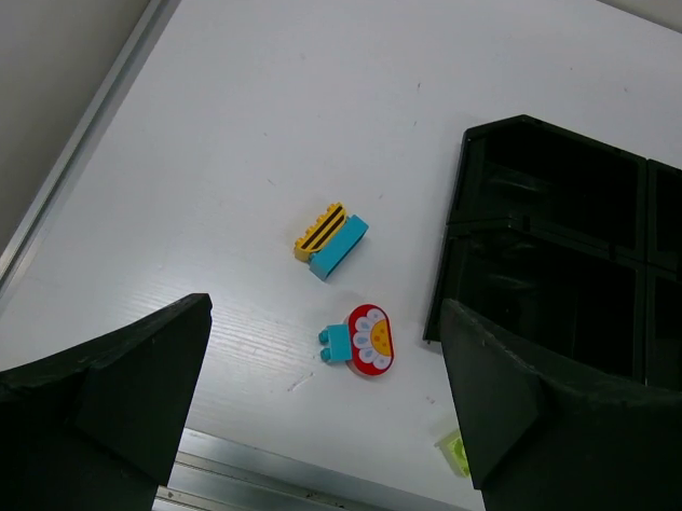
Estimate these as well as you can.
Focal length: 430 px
Of the surface at (269, 380) and the surface at (294, 162), the one in front from the camera's view is the surface at (269, 380).
Seen from the camera, the surface at (49, 78) lies at a depth of 16.3 inches.
From the viewpoint of this photo, the surface at (10, 265) is 15.1 inches away.
